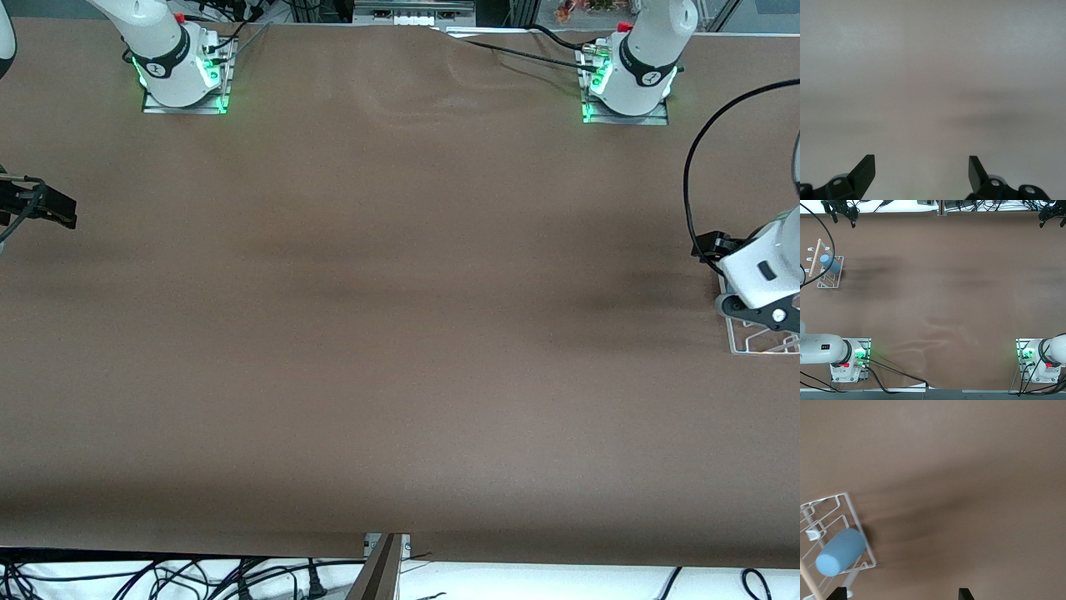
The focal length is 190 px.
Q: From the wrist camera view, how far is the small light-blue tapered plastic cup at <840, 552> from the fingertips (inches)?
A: 11.1
